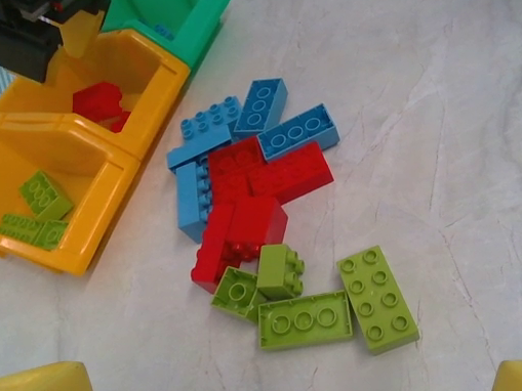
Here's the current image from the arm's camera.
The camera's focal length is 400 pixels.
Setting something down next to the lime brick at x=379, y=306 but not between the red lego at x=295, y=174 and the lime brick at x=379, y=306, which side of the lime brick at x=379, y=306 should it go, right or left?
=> right
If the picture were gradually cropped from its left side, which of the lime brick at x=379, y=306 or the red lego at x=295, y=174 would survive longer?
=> the lime brick
